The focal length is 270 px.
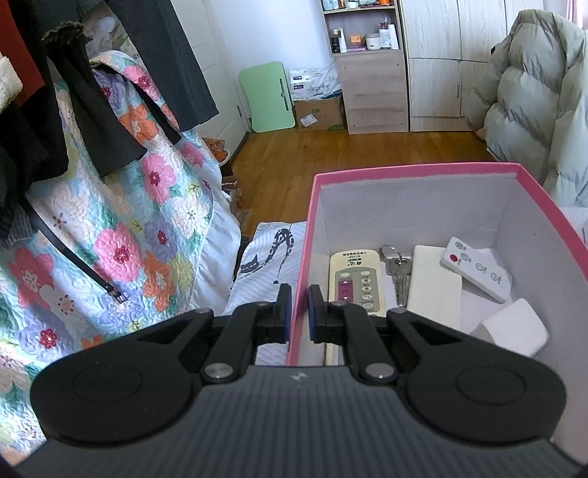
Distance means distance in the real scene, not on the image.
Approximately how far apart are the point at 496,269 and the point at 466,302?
0.166ft

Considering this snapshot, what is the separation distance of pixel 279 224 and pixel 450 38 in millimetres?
1788

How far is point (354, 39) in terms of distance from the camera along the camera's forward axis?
5.013 feet

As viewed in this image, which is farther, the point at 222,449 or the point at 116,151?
the point at 116,151

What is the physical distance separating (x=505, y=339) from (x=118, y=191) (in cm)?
88.6

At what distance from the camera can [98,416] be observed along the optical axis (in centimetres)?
3.6

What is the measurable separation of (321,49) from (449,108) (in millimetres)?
1033

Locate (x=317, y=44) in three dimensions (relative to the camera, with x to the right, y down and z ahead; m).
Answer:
(0.157, -1.359, 1.708)

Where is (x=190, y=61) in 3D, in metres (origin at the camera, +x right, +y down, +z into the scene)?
(-0.306, -0.478, 0.644)

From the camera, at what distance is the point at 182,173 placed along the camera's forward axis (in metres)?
0.896

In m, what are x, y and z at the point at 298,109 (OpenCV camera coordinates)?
(0.019, -0.912, 2.001)

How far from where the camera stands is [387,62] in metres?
1.490

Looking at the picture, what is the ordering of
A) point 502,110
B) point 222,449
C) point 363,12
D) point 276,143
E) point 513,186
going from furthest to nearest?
1. point 276,143
2. point 363,12
3. point 502,110
4. point 513,186
5. point 222,449

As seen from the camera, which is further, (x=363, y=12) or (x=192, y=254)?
(x=363, y=12)

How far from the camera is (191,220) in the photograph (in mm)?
938

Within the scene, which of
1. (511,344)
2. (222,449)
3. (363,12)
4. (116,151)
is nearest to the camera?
(222,449)

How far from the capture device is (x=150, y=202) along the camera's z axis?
802mm

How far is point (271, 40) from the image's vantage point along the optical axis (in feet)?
5.766

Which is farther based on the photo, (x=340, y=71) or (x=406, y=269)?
(x=340, y=71)

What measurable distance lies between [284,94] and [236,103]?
0.416m

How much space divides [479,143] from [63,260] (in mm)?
2240

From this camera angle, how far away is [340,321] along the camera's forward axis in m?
0.093

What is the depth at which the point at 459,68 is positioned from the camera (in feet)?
4.459
